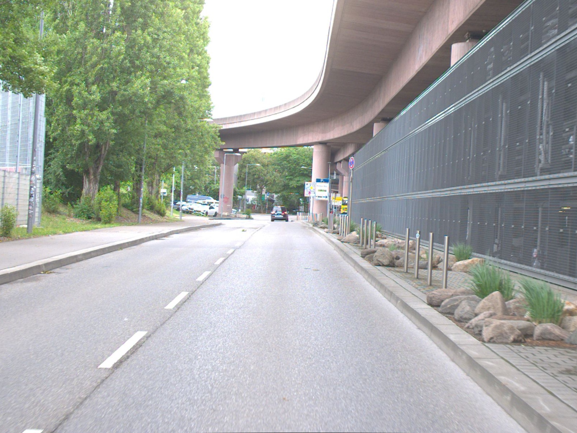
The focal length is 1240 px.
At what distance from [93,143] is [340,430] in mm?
55145

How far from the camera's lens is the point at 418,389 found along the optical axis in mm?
10422

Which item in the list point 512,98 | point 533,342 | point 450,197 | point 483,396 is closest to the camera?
point 483,396

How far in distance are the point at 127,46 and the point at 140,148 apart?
836 cm

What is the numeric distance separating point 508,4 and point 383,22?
77.4 ft

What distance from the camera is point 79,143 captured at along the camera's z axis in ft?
211

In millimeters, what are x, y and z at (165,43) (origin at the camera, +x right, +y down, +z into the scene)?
(-6208, -8698, 62548)

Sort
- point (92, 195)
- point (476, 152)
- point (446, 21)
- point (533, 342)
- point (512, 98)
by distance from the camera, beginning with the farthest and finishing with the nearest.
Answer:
point (92, 195)
point (446, 21)
point (476, 152)
point (512, 98)
point (533, 342)

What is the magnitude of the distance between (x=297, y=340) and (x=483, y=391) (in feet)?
12.7

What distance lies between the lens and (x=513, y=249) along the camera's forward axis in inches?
1115

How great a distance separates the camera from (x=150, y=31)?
204 ft

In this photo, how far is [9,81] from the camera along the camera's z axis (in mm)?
36550

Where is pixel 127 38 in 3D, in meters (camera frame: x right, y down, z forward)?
(-7.96, -8.76, 61.28)

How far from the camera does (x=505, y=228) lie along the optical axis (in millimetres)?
29833

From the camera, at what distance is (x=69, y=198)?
63434 millimetres

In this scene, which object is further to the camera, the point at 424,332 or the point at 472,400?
the point at 424,332

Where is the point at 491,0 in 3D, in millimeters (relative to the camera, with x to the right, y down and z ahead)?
(6311, -6651, 38357)

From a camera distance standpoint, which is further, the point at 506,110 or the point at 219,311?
the point at 506,110

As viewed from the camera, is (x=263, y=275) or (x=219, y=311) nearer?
(x=219, y=311)

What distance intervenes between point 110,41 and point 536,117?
126 ft

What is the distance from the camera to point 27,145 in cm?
4969

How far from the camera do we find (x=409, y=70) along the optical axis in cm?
7116

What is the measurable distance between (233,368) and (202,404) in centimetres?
207
